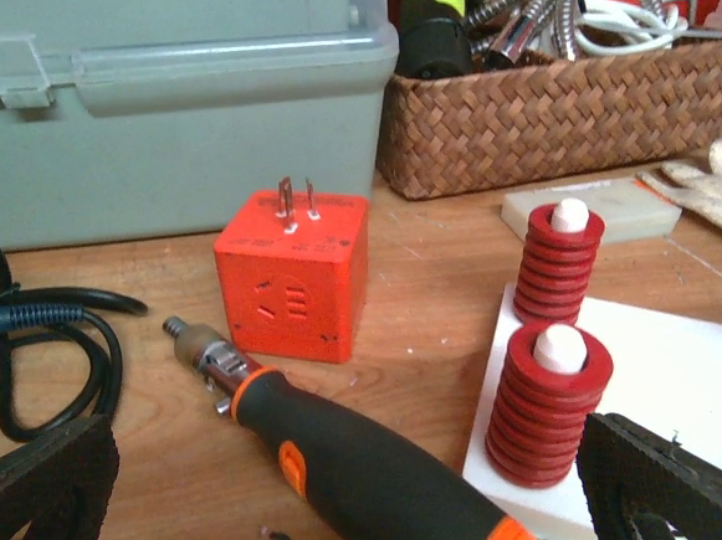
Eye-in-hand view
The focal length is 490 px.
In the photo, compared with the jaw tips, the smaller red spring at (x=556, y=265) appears higher.
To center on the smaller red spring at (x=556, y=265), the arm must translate right.
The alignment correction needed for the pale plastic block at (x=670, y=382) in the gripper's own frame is 13.2 cm to the right and 5.6 cm down.
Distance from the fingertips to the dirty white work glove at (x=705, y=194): 34.6 cm.
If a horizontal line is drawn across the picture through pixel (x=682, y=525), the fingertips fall above it.
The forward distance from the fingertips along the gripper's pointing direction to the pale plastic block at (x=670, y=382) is 8.6 cm.
